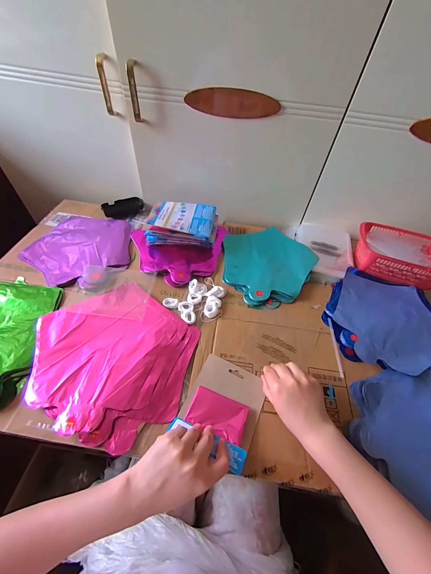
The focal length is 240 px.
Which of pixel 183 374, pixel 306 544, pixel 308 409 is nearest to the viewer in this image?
pixel 308 409

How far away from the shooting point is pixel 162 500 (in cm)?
26.5

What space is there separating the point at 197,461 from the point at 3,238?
1.10 m

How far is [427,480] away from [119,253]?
2.237 feet

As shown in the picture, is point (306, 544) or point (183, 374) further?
point (306, 544)

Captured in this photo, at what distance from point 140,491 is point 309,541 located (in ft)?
1.71

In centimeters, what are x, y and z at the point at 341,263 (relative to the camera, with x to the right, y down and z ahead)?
(32.1, -6.1, 61.3)

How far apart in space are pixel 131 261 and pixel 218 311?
9.92 inches

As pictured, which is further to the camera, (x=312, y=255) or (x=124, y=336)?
(x=312, y=255)

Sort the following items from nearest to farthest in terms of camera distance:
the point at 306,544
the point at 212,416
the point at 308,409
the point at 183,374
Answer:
the point at 308,409 → the point at 212,416 → the point at 183,374 → the point at 306,544

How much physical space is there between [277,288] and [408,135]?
0.42 meters

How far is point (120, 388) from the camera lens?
1.221ft

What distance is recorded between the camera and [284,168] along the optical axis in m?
0.68

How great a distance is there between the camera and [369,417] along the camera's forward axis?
15.16 inches

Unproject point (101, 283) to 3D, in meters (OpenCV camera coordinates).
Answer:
(-0.242, -0.007, 0.509)

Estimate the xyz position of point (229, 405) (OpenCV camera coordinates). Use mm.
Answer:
(22, 188, 380)

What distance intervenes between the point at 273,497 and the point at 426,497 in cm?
23.0

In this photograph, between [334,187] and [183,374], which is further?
[334,187]

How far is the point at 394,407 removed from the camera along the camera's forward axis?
1.273ft

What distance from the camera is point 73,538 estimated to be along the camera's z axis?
10.19 inches

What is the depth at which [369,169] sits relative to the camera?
1.845ft

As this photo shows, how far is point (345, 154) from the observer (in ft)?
1.83

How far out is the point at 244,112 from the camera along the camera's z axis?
516mm
